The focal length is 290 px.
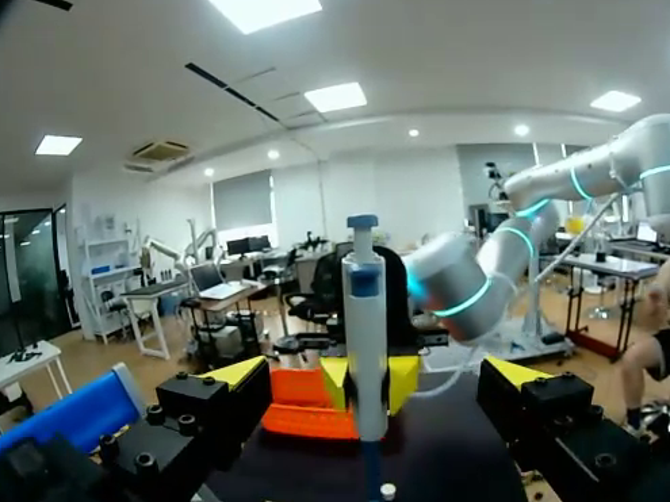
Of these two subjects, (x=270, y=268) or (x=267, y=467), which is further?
(x=270, y=268)

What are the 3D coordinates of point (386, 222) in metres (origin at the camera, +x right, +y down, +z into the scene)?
(0.952, -0.530, 5.277)

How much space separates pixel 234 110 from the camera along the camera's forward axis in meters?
2.866

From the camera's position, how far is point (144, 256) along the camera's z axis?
244.4cm

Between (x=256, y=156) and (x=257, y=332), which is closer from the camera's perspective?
(x=257, y=332)

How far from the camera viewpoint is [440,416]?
50.7 cm

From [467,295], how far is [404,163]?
16.837 ft

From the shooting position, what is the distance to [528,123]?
3334 mm

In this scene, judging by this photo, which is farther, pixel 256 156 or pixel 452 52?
pixel 256 156

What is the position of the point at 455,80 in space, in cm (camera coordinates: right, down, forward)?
(122.1, -184.3, 247.7)

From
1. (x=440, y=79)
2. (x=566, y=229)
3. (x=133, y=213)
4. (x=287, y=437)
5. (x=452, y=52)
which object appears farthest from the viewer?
(x=133, y=213)

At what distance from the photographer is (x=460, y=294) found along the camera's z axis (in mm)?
375

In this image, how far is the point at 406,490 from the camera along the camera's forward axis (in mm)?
328

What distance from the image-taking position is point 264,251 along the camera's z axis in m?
5.775

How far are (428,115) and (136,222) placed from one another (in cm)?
501.2

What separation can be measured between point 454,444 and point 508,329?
220.7cm

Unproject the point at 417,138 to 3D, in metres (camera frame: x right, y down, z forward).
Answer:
(1.351, -1.912, 4.450)

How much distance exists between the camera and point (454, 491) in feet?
0.983

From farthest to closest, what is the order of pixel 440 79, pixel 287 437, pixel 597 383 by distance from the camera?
pixel 440 79, pixel 597 383, pixel 287 437

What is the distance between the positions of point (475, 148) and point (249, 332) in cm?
489.8

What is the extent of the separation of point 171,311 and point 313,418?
512.4cm

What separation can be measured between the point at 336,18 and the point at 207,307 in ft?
7.256

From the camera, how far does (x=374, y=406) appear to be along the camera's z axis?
14.6 centimetres
